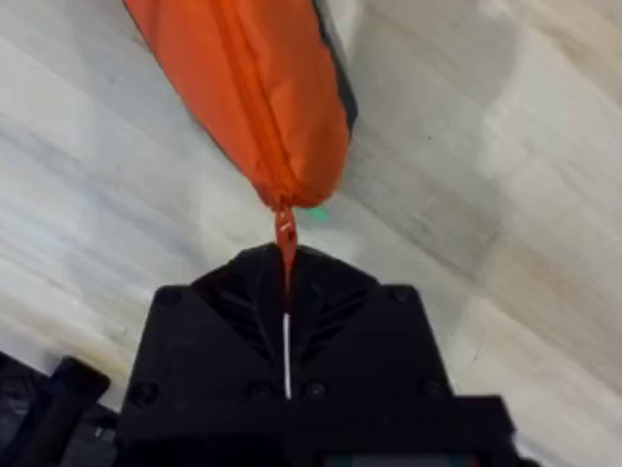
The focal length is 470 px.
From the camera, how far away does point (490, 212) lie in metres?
0.305

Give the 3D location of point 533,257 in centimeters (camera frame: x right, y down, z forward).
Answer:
(14.5, 1.6, 32.0)

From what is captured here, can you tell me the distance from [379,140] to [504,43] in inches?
3.22

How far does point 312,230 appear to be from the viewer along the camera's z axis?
321mm

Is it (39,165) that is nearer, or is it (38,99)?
(38,99)

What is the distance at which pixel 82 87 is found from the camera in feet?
0.918

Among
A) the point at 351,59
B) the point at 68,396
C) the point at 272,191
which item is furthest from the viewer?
the point at 68,396

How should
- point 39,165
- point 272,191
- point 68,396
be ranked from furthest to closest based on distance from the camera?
point 68,396, point 39,165, point 272,191

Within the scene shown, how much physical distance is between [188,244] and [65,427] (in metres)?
0.193

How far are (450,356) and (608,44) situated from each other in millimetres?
230

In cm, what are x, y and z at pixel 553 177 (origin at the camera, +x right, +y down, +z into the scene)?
(14.4, -3.4, 29.0)

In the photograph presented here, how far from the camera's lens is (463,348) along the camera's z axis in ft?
1.197

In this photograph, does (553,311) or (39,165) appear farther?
(553,311)

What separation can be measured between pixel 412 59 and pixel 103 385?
0.366 m

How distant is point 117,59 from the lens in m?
0.270

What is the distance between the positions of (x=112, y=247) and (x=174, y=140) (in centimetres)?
10.2

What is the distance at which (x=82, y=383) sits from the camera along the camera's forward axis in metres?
0.403

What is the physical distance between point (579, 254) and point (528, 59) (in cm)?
13.5

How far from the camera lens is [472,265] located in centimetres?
32.6

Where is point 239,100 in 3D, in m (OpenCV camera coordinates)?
(-0.030, -0.055, 0.193)

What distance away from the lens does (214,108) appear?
8.33 inches

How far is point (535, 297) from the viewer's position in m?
0.336

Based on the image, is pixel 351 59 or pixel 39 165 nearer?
pixel 351 59
